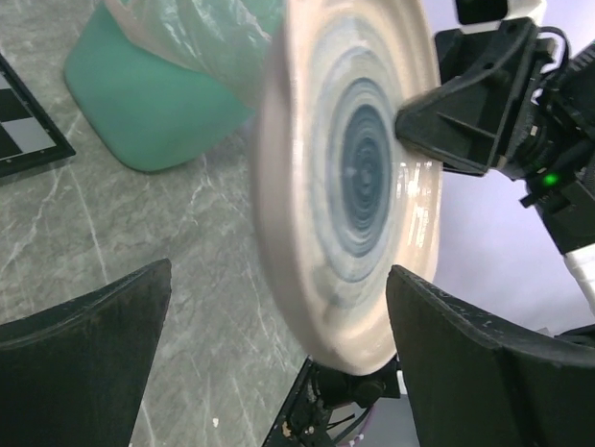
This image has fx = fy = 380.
1. How much depth separates the spot at pixel (249, 10) from the spot at pixel (122, 230)? Reply in plain English.
110 mm more distance.
2. How much depth separates the spot at pixel (496, 390) from the spot at pixel (110, 300)? Reply in plain English.
33 mm more distance.
3. How much depth separates the spot at pixel (130, 288) from the spot at pixel (384, 308)? Reply in plain English.
92 mm more distance.
